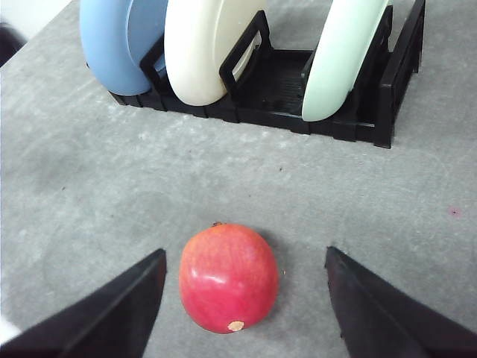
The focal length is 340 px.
Q: Teleop here, how wide is the pomegranate at pixel 227,271 so I can set the jaws? Use mm. A rough figure will do. Just the number.
A: 73
